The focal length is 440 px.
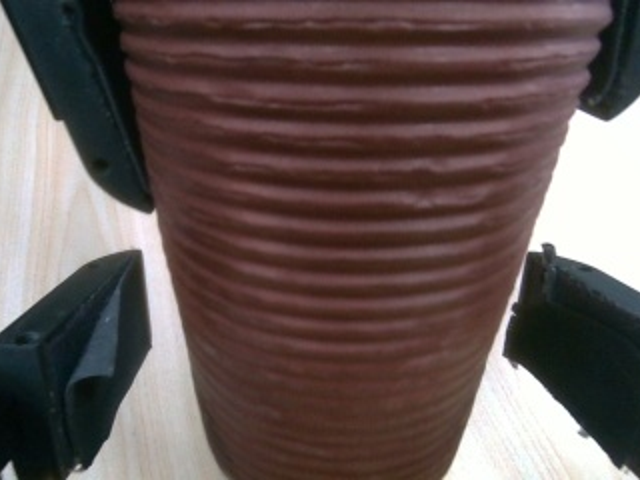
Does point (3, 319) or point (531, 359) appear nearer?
point (531, 359)

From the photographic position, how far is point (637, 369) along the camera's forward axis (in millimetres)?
64

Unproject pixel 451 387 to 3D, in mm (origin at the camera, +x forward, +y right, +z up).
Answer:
(63, 18, -21)

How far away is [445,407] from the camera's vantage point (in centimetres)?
6.5

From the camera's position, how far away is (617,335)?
0.222ft

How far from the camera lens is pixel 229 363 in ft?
0.201

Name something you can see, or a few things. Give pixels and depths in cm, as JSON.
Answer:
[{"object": "cup", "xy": [347, 261], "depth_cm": 4.8}]

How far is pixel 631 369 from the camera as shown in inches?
2.57

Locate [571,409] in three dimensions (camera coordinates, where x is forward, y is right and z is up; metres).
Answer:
(0.077, 0.043, -0.029)

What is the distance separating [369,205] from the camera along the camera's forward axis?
0.045 m

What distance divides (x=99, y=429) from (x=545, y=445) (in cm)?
17.7

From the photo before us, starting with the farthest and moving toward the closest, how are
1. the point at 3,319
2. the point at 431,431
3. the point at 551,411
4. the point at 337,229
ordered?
1. the point at 551,411
2. the point at 3,319
3. the point at 431,431
4. the point at 337,229

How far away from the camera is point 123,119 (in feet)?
0.221

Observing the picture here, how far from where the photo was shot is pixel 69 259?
184 mm

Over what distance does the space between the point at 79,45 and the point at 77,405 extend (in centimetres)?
5.2

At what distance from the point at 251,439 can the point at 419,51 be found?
0.060 meters

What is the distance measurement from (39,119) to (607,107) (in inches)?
10.42

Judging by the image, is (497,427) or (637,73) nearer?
(637,73)
